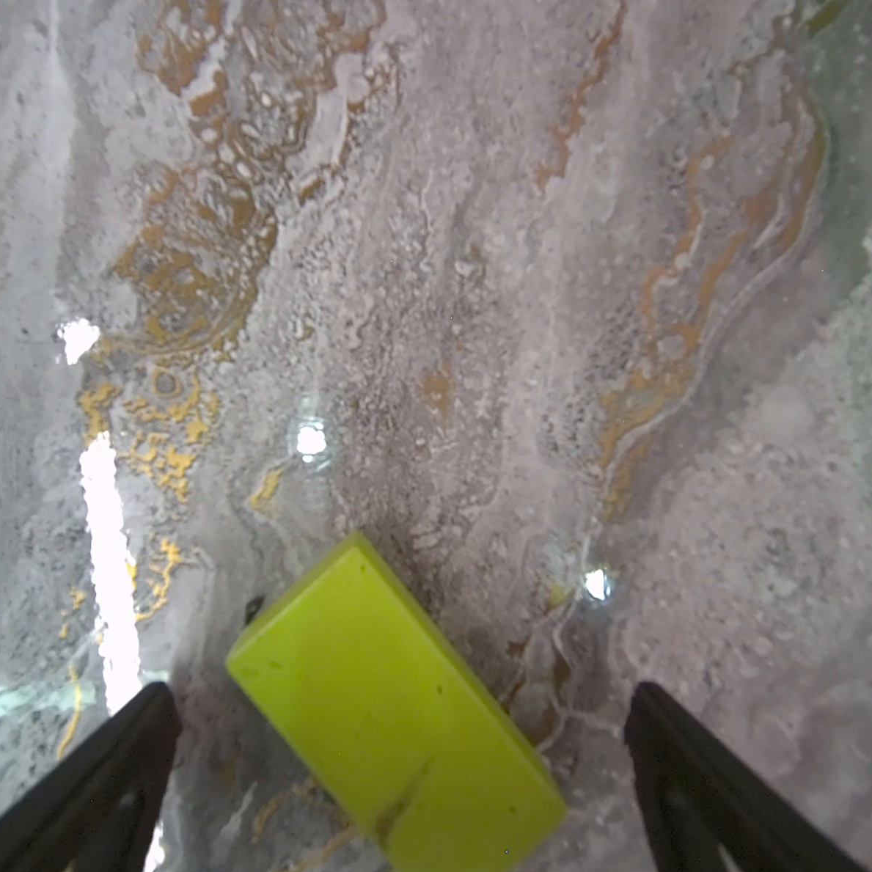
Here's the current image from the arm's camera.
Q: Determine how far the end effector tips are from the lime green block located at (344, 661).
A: ~1.9 cm
